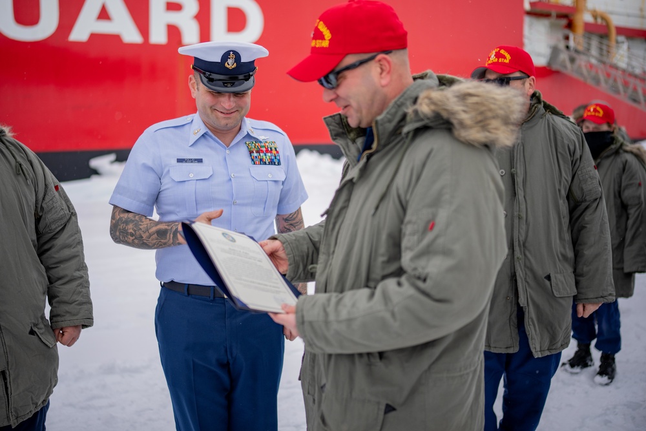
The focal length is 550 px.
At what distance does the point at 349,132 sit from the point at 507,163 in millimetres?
1167

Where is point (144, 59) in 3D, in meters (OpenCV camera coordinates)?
(-2.32, -2.03, 7.13)

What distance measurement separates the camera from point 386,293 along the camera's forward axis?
1.23 meters

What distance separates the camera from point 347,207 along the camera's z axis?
1504 millimetres

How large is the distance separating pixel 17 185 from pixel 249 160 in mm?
898

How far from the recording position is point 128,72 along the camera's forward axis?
710 cm

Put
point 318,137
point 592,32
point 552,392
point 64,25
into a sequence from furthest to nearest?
point 592,32
point 318,137
point 64,25
point 552,392

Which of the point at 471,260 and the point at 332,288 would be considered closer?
the point at 471,260

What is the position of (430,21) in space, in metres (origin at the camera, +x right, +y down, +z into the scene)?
(1.64, -2.97, 8.39)

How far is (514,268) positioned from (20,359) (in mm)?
2011

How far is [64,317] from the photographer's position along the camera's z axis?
2125 mm

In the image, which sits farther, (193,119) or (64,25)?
(64,25)

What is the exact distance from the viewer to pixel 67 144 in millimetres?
6820

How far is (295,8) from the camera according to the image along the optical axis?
309 inches

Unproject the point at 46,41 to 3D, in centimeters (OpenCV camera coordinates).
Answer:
(-325, -206, 647)

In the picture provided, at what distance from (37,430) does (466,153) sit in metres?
1.79

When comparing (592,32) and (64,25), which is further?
(592,32)

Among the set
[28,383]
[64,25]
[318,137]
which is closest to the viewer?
[28,383]

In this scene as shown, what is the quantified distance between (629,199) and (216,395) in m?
3.39

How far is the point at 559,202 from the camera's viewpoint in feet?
8.20

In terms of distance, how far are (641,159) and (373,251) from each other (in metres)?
3.68

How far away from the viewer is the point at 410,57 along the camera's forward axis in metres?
8.24

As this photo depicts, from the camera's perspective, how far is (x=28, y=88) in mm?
6496
